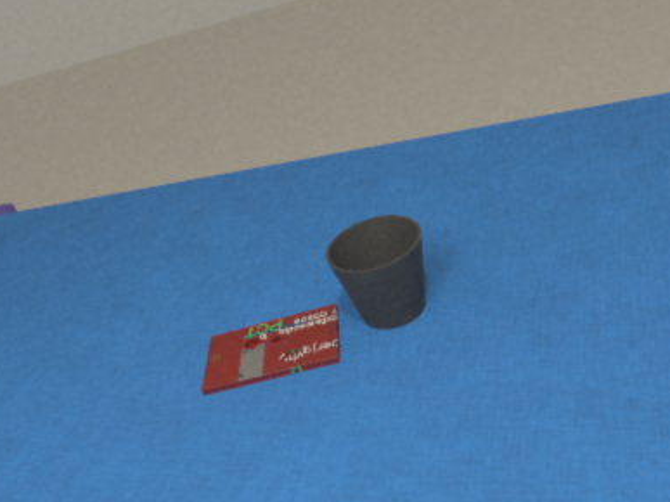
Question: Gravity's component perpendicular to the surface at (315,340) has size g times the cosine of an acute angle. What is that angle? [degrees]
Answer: 0

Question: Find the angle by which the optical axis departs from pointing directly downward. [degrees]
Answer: 60

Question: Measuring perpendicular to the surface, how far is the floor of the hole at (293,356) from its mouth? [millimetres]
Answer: 3

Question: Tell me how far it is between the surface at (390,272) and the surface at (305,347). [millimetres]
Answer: 115

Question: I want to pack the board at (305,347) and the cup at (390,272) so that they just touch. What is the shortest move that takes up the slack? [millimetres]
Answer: 22

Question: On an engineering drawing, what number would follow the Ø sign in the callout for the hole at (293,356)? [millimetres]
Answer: 20

